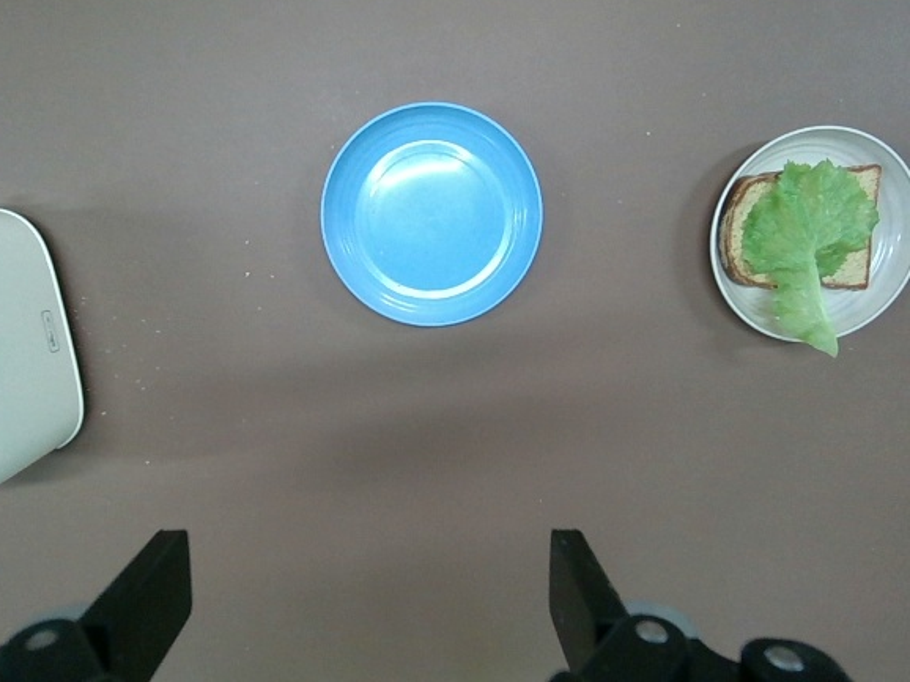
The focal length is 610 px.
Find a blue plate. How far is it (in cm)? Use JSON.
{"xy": [432, 200], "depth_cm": 56.2}
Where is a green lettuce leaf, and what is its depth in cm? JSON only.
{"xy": [817, 216], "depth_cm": 52.4}
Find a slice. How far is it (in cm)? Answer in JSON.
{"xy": [852, 276], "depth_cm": 56.5}
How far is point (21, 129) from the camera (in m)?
0.550
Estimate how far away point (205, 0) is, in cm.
53.6
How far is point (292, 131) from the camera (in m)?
0.555
